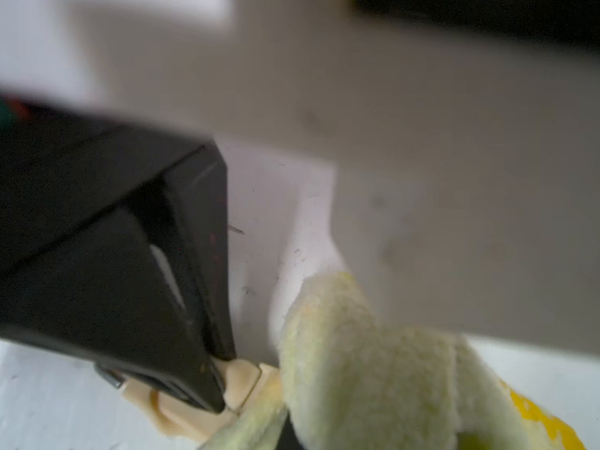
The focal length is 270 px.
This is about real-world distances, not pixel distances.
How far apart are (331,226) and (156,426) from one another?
0.101 m

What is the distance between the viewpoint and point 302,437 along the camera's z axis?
2.48 inches

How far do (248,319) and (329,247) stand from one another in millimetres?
50

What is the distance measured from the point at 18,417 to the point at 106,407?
22mm

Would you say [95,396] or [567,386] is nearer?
[95,396]

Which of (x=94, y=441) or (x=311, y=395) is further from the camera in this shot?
(x=94, y=441)

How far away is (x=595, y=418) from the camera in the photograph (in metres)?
0.146

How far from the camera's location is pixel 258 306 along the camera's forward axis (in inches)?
4.62

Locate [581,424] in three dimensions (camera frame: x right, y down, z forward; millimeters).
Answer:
(166, 109, 142)

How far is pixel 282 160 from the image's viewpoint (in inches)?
5.78

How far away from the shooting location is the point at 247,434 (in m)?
0.081

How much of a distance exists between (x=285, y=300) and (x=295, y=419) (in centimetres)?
5.9

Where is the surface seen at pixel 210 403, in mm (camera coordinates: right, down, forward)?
(-27, 50, 83)

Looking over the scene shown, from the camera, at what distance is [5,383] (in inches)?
3.55

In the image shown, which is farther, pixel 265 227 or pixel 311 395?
pixel 265 227

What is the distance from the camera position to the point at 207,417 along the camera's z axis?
0.307 feet

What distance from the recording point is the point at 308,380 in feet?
0.215
